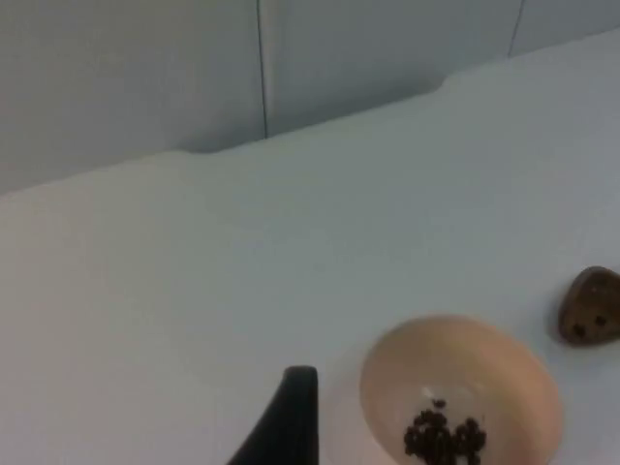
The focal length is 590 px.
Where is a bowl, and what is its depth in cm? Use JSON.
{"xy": [457, 360], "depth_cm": 49.5}
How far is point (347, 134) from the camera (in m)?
0.773
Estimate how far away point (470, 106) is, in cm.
82.1
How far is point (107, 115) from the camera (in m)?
0.667
